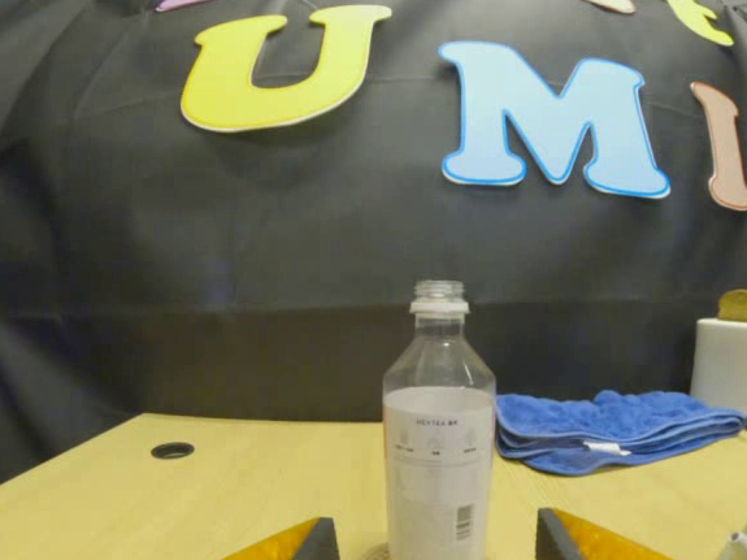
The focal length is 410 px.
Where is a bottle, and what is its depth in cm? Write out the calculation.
Pixel: (438, 381)
Edges: (385, 435), (494, 435)
Size in the image = 494 - 385 = 109 px
Real size ≈ 5.7 cm
Distance from the camera = focal length · real size / size in the image = 410 · 5.7 / 109 = 21.4 cm
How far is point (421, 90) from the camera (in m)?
0.518
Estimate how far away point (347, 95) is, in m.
0.507
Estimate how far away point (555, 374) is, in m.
0.593
